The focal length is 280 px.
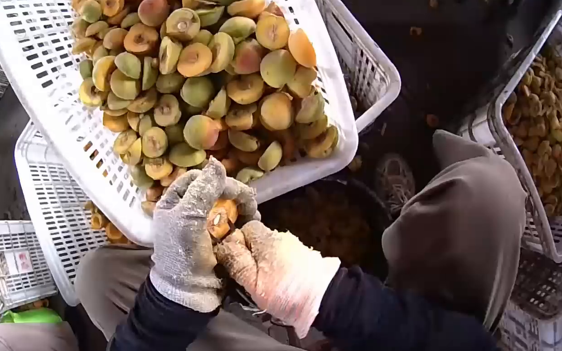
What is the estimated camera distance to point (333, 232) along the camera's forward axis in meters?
0.568

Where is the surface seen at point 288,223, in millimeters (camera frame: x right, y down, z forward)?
(18, 106, 611)

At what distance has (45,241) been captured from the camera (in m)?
0.524

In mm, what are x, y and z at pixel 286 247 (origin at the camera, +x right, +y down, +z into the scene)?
(5, 58, 219)

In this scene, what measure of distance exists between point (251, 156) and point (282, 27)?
0.190 m

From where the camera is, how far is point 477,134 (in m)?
0.454

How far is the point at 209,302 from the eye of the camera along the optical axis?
0.711 feet

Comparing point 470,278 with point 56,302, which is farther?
point 56,302

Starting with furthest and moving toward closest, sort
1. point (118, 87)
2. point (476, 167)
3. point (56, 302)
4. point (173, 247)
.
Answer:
point (56, 302) > point (118, 87) > point (476, 167) > point (173, 247)

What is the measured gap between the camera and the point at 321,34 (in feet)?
0.897

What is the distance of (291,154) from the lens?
0.400 metres

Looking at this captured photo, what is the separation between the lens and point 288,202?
0.609 meters

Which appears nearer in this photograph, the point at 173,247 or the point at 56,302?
the point at 173,247

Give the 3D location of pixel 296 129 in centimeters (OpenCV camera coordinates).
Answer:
(2.3, -6.6, 39.8)

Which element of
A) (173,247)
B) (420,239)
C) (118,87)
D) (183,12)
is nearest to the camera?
(173,247)

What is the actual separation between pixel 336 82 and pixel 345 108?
0.035 m

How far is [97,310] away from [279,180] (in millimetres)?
306

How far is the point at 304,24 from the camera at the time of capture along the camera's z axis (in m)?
0.278

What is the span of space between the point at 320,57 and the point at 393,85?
156 mm

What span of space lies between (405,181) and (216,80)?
18.48 inches

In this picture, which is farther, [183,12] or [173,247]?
[183,12]

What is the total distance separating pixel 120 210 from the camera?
0.362m

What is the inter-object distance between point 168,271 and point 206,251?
0.035 metres
